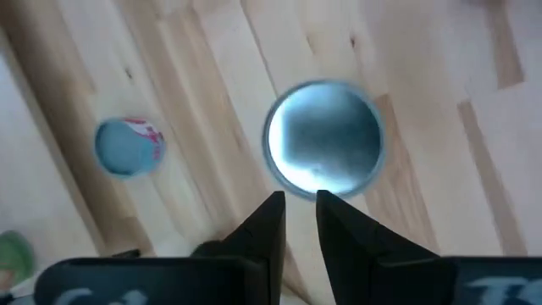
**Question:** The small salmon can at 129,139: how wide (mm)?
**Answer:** ~73 millimeters

